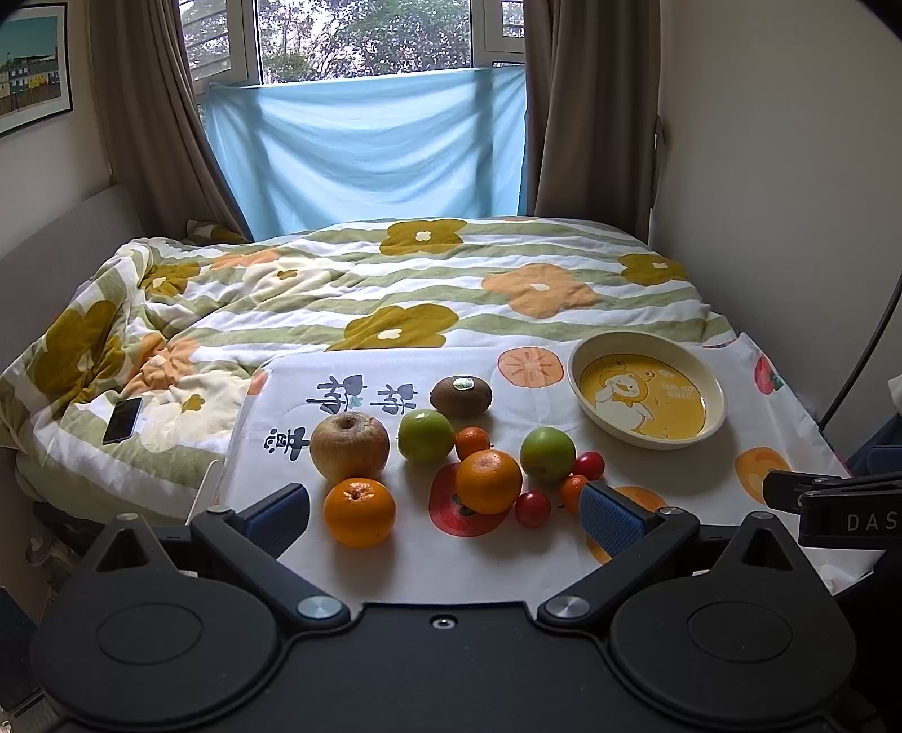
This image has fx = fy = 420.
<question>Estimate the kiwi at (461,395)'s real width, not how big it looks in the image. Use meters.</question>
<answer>Edge to edge, the kiwi at (461,395) spans 0.044 meters.</answer>
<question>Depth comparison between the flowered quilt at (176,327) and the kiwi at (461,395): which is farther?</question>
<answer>From the camera's viewpoint, the farther of the flowered quilt at (176,327) and the kiwi at (461,395) is the flowered quilt.</answer>
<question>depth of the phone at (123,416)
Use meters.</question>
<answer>The phone at (123,416) is at a depth of 0.727 meters.</answer>
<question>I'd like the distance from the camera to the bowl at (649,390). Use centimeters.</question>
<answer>Relative to the camera, the bowl at (649,390) sits at a depth of 46.6 centimeters.</answer>
